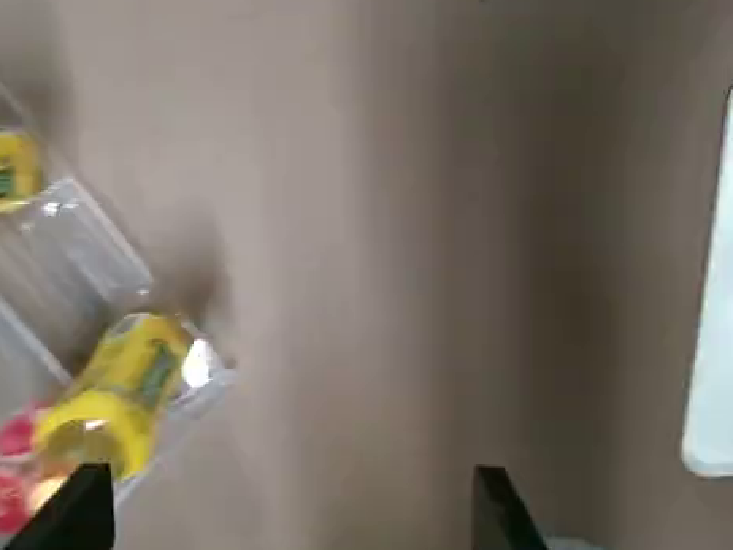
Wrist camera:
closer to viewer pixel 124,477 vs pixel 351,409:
pixel 124,477
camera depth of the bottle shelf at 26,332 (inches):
20.1
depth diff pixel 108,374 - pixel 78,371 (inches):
-5.1
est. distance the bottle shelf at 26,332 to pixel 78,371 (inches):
2.2
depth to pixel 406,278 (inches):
20.8
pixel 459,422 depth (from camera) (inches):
22.6
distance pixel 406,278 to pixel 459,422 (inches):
5.9
